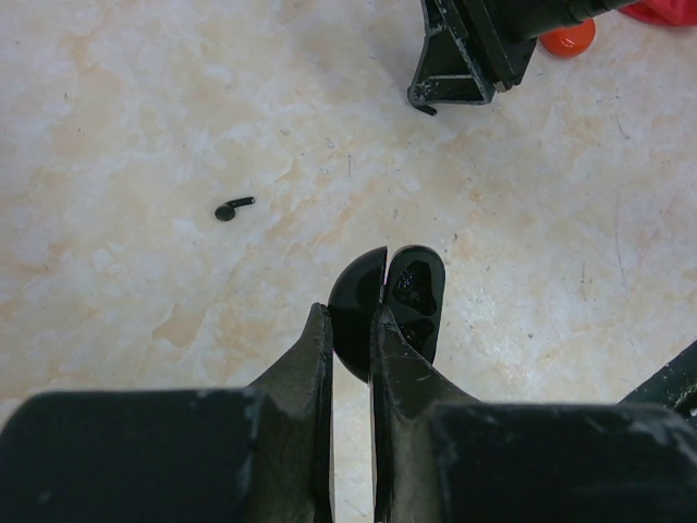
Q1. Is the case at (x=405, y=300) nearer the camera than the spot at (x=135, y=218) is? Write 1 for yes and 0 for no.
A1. 1

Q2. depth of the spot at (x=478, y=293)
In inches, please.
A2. 13.8 inches or so.

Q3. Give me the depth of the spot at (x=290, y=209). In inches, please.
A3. That's 13.6 inches.

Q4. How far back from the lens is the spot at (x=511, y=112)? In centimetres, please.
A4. It's about 38.1 centimetres away.

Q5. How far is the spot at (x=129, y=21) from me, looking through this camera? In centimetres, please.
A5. It's roughly 35.7 centimetres from the lens.

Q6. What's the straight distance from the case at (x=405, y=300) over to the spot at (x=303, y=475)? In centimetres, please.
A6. The distance is about 9.7 centimetres.

